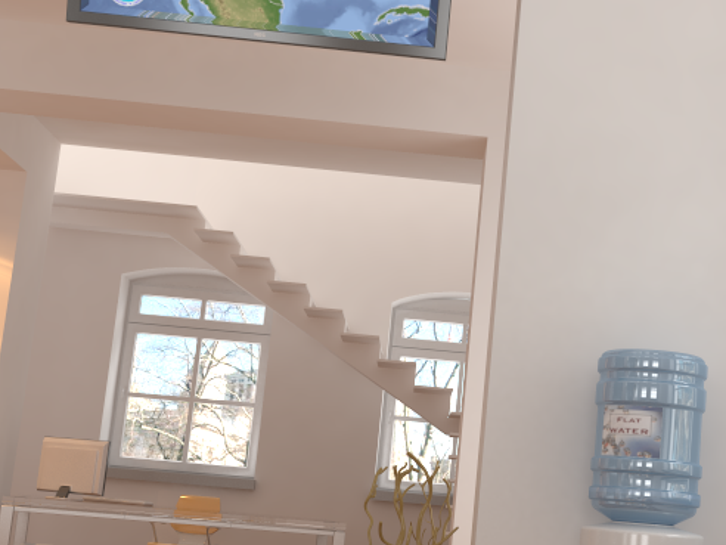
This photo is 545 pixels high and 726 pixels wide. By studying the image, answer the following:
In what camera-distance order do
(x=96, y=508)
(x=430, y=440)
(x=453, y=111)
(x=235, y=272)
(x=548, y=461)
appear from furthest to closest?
(x=430, y=440), (x=235, y=272), (x=96, y=508), (x=453, y=111), (x=548, y=461)

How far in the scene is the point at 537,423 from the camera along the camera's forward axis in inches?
183

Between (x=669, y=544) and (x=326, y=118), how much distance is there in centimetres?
391

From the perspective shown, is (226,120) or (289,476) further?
(289,476)

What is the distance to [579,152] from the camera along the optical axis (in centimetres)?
482

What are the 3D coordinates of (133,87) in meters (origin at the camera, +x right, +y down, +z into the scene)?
(-1.27, -1.03, 7.49)

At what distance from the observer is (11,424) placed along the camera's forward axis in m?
9.71

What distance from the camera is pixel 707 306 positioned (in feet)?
15.4

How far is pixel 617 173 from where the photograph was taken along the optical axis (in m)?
4.80

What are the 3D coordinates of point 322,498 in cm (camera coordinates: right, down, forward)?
(-33, 188, 1096)

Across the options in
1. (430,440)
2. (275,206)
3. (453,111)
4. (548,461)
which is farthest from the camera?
(430,440)

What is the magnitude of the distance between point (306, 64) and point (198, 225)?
3.47 meters

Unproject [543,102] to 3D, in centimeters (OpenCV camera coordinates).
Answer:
(68, -64, 486)

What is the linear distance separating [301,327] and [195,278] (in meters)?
1.55

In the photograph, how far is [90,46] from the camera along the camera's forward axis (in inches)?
297

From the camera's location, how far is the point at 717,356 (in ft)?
15.3

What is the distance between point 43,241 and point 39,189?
1.42ft

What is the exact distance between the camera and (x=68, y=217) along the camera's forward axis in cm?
1076

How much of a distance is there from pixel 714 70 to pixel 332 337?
601cm

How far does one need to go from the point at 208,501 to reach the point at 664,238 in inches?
256

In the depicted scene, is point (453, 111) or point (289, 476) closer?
point (453, 111)

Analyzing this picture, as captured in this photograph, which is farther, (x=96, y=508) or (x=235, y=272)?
(x=235, y=272)

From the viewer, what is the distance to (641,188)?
4790mm
